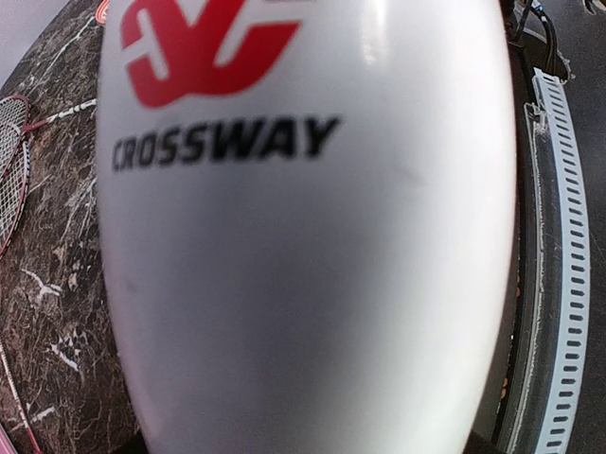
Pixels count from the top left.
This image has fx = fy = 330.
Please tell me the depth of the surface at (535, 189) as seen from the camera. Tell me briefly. The distance from the camera to the surface at (535, 189) is 23.5 cm.
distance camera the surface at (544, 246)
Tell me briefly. The estimated depth of the surface at (544, 246) from the camera is 21.8 cm.
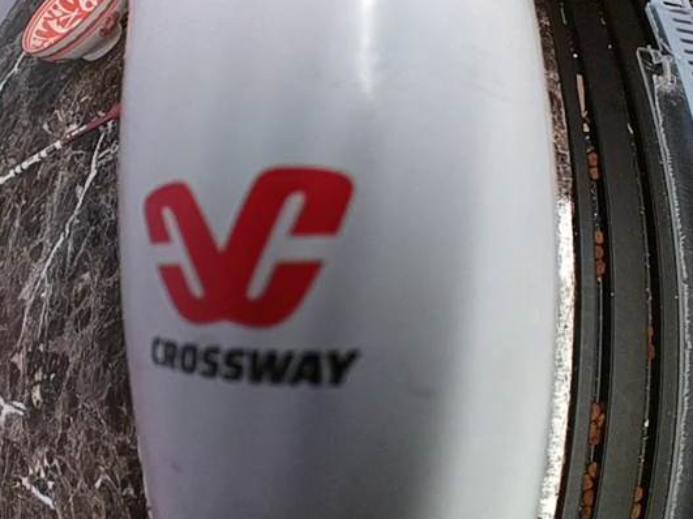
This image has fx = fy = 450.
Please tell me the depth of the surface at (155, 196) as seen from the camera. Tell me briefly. The distance from the camera to the surface at (155, 196) is 5.1 cm.
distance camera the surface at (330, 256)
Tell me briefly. The estimated depth of the surface at (330, 256) from the camera is 4.7 cm.
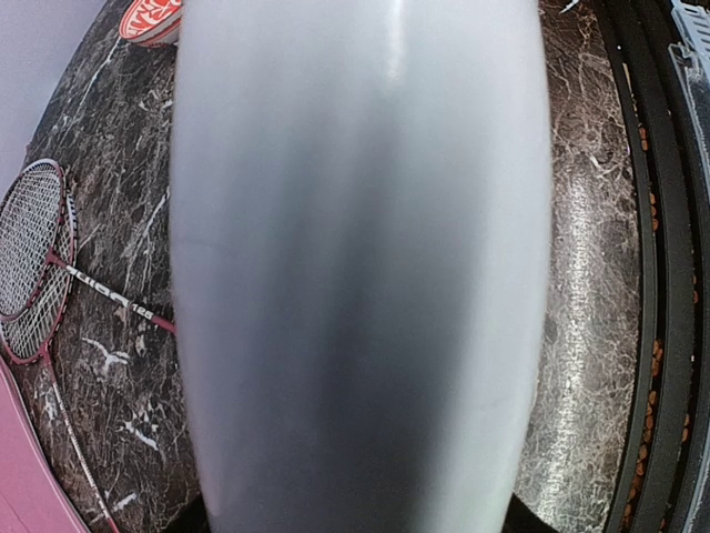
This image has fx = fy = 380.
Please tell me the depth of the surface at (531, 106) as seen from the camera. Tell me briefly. The distance from the camera to the surface at (531, 106) is 4.7 cm.
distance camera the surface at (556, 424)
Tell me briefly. The estimated depth of the surface at (556, 424) from the camera is 17.0 cm.
